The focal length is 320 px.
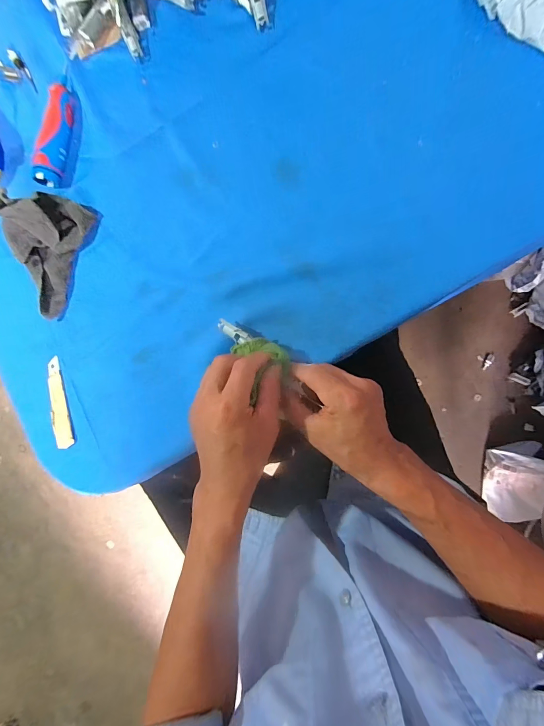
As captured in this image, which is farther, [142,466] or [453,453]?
[453,453]

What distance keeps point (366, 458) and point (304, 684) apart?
18.7 centimetres

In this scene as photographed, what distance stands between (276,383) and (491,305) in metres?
0.854

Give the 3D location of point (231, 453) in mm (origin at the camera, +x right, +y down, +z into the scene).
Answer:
(-36, 81, 282)

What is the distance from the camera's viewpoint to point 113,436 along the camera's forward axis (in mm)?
399

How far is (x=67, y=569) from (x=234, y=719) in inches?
46.41

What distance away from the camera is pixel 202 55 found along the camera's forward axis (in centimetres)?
39.3

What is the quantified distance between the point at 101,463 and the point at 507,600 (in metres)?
0.443

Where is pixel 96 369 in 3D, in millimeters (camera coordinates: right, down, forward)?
(-223, 8, 403)

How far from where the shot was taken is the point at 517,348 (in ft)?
2.839

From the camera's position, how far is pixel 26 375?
0.415m

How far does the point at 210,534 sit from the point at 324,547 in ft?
0.459

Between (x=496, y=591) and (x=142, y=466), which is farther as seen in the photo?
(x=142, y=466)

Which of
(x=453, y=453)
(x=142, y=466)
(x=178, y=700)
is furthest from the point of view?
(x=453, y=453)

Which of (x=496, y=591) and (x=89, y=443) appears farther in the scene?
(x=89, y=443)

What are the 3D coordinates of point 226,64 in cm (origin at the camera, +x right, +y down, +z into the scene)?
(-5.6, -36.5, 38.9)

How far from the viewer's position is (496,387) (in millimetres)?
876

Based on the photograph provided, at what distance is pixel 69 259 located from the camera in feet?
1.343

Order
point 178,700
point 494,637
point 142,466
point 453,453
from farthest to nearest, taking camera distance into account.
point 453,453, point 142,466, point 178,700, point 494,637

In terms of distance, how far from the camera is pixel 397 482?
30.1 cm

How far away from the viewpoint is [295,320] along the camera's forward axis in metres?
0.367

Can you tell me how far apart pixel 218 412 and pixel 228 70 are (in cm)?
41.5

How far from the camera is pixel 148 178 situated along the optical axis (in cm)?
40.4
